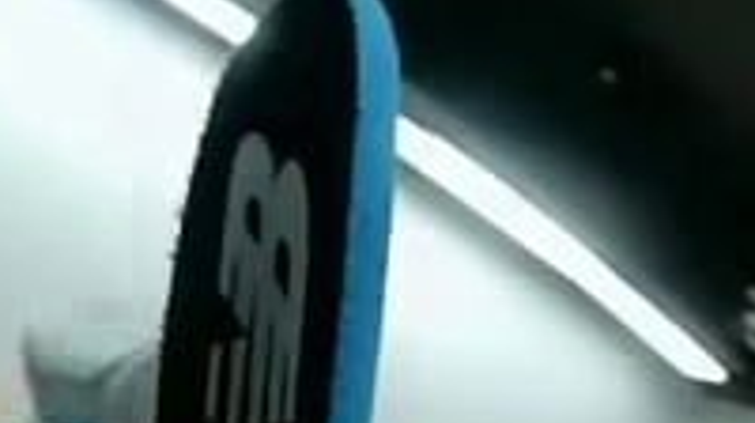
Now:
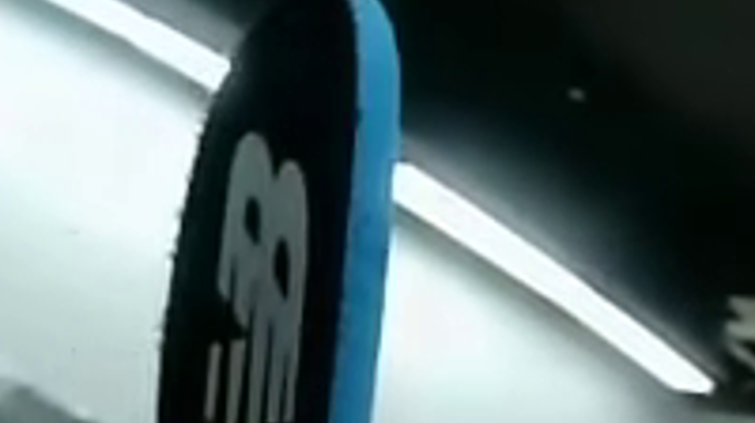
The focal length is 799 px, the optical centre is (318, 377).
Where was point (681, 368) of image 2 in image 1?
[696, 356]
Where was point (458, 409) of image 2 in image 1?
[473, 384]
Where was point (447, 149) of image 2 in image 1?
[475, 122]
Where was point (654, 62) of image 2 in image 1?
[689, 49]
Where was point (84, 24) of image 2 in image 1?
out of view
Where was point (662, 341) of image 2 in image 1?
[679, 328]
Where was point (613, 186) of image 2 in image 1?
[639, 171]
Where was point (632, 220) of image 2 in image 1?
[656, 206]
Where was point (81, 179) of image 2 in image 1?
[107, 134]
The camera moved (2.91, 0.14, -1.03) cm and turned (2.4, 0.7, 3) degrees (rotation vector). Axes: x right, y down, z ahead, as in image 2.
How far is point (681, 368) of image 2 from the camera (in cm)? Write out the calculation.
In image 1: (696, 356)
Lens distortion: too large to triangulate
Depth by eye ≈ 402.3 cm
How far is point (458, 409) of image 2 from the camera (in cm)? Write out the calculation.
In image 1: (473, 384)
Lens distortion: small
Without the rotation = (473, 384) rotated by (-2.4, -0.7, -3) degrees = (464, 410)
Parallax in x = 464 - 458 = 6 px, too small to triangulate
Depth by eye ≈ 388.1 cm
